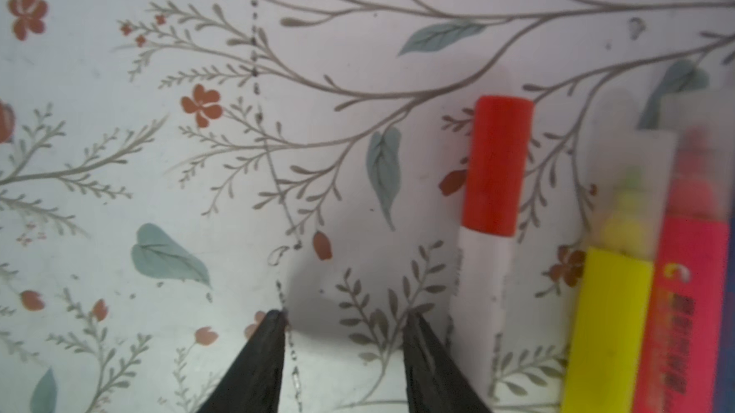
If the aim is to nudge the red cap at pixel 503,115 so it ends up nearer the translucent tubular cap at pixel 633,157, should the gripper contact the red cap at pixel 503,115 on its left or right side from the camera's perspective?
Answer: Left
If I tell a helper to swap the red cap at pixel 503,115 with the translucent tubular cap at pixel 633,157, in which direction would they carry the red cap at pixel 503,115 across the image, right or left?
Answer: Right
